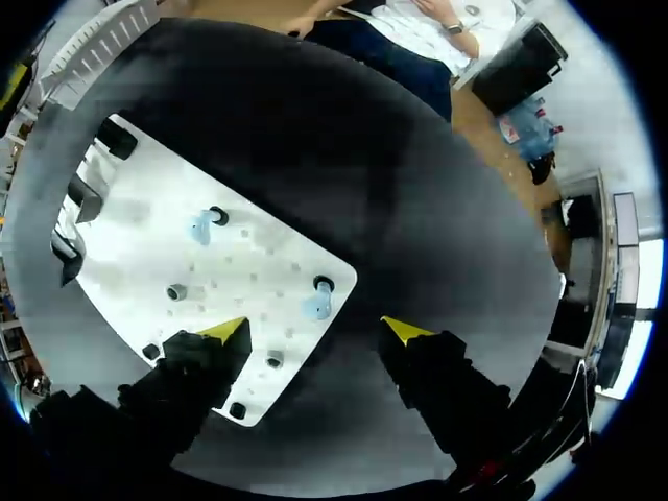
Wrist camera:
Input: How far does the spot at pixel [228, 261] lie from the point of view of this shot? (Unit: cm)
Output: about 13.5cm
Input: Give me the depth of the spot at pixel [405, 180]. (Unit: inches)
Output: about 6.5in
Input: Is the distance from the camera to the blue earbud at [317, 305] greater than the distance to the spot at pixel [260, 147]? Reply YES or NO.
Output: NO
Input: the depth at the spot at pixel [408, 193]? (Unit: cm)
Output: about 16.5cm
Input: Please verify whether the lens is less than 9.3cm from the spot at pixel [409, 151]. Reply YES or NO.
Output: NO
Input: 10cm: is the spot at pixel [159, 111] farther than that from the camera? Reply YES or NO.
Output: YES
